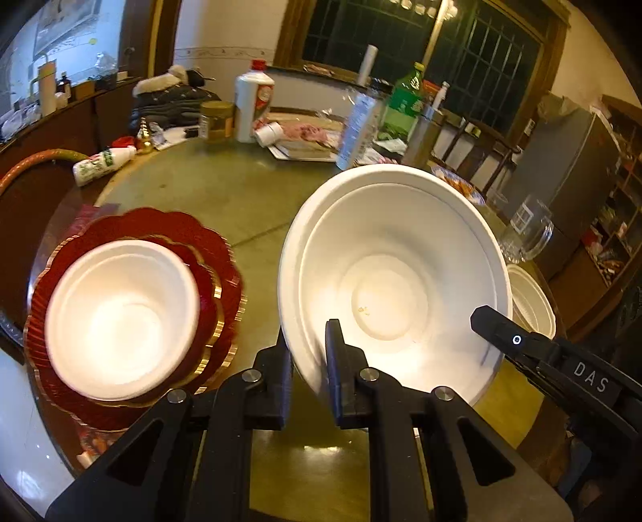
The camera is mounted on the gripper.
Quick one: depth of the surface at x=500, y=121 in inches? Roughly is fine. Just the number.
51

Quick one: depth of the surface at x=362, y=54 in inches? Roughly is fine. Just the number.
49

Quick one: depth of the surface at x=411, y=123 in inches? Roughly is fine. Just the number.
27

Quick one: depth of the surface at x=239, y=182 in inches? Roughly is fine. Just the number.
16

